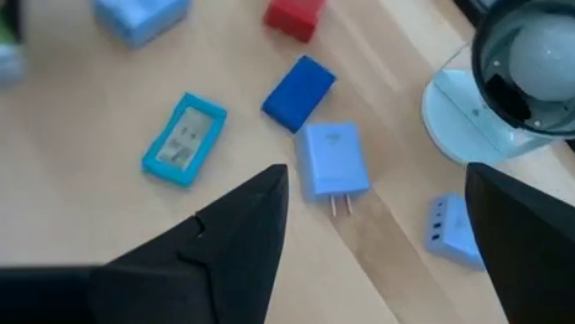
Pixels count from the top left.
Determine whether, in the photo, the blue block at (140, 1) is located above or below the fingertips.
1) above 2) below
1
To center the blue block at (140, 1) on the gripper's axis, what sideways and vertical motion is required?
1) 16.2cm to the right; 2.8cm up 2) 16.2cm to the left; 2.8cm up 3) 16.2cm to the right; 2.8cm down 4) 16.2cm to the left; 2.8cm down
2
